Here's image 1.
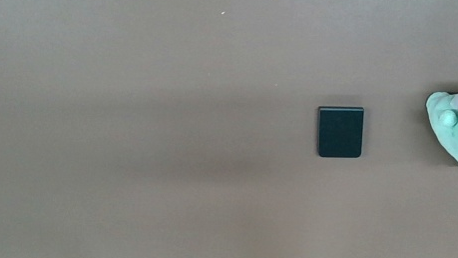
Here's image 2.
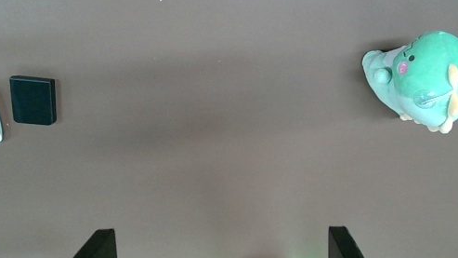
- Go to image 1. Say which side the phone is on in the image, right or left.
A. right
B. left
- A. right
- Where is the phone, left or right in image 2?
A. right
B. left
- B. left
